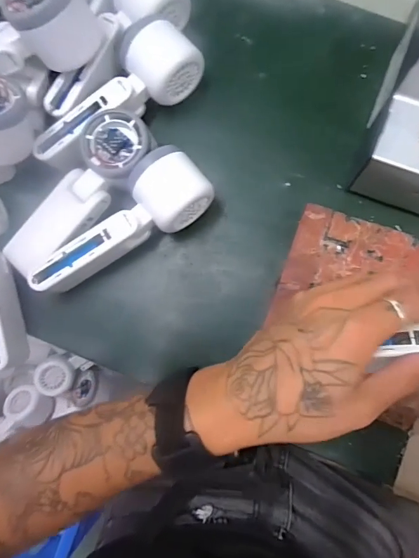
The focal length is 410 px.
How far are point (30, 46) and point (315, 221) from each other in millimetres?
271

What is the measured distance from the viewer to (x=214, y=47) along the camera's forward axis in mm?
387

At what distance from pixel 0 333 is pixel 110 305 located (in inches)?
3.52

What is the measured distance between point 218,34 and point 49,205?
9.06 inches

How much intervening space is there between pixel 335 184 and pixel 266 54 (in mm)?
147

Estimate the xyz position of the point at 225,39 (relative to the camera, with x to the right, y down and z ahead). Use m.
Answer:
(0.017, -0.235, 0.387)

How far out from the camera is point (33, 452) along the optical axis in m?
0.291

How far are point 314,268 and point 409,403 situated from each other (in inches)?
4.89

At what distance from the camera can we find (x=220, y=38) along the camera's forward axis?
0.387 meters

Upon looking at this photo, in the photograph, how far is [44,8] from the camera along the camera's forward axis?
11.96 inches

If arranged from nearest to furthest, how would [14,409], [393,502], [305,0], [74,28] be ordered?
[74,28], [305,0], [393,502], [14,409]

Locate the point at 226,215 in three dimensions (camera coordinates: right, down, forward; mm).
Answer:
(18, -60, 373)

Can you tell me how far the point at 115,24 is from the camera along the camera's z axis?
354mm

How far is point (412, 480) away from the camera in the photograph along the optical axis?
32.9cm

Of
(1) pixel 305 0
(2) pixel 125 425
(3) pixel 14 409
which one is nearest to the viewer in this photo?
(2) pixel 125 425

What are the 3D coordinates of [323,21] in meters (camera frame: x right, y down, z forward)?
(0.112, -0.252, 0.377)

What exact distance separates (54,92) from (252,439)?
325mm

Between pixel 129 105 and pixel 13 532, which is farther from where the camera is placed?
pixel 129 105

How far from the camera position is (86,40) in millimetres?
352

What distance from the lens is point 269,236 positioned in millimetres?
368

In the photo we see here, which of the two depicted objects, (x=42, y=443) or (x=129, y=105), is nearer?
(x=42, y=443)

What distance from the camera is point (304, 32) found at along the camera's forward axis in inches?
14.98

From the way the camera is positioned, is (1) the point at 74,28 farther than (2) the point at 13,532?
Yes
